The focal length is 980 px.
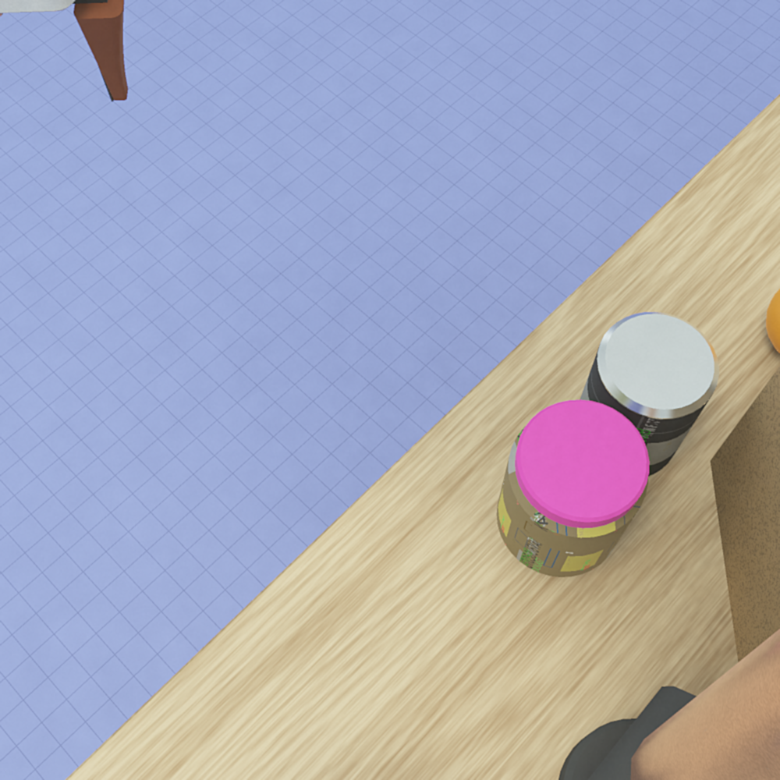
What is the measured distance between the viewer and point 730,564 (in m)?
0.64

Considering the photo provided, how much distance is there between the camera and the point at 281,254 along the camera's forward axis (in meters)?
1.64

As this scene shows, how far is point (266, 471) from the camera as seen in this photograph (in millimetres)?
1470

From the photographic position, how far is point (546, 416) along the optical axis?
58.2 centimetres

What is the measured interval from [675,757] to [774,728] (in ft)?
0.39

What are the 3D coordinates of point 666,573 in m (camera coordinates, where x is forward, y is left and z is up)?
(0.652, -0.184, -0.122)

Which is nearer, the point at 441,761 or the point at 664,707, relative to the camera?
the point at 664,707

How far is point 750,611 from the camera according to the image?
0.60 m

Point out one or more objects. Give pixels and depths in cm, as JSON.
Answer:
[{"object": "can", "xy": [654, 378], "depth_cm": 59.3}]

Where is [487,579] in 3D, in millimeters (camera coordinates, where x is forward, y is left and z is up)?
(652, -65, -126)

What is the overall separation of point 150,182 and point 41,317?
0.31m

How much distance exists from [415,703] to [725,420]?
0.30 meters

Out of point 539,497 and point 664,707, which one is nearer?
point 664,707

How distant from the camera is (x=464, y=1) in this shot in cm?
189.3

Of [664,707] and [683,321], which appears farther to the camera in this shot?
[683,321]

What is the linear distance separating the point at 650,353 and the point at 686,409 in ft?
0.14

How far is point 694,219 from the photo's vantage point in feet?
2.55

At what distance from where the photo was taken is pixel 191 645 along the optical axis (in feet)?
4.45
